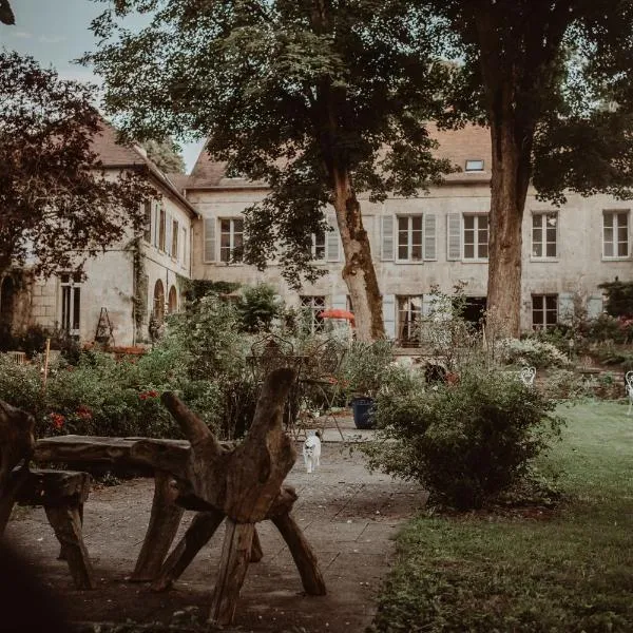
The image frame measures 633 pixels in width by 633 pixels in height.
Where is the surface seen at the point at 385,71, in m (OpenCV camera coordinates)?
(1.42, -5.04, 17.02)

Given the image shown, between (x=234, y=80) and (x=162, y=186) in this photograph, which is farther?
(x=162, y=186)

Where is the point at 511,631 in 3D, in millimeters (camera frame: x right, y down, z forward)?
(778, 1259, 3312)

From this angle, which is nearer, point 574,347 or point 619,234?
point 574,347

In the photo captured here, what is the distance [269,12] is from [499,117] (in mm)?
5031

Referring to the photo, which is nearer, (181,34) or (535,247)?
(181,34)

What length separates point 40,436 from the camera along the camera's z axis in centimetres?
718

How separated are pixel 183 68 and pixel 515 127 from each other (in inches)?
260

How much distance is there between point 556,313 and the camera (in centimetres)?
2602

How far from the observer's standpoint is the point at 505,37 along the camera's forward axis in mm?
15391

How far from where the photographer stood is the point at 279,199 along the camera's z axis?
1811 cm

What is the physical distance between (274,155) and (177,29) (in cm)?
332

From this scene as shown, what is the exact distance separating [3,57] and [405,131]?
28.1ft

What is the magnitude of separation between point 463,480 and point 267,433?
285 centimetres

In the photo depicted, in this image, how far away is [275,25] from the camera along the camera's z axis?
592 inches

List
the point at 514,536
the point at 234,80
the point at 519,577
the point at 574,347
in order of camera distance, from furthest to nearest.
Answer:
the point at 574,347 > the point at 234,80 > the point at 514,536 > the point at 519,577

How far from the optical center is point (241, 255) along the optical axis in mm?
19547

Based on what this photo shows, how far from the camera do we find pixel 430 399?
6008mm

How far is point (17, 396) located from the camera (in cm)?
721

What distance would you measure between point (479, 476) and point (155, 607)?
2937 mm

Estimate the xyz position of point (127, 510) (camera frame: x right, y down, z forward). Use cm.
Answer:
(-137, 140, 598)

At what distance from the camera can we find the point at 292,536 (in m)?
3.78

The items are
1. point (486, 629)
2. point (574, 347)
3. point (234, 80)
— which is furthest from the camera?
point (574, 347)
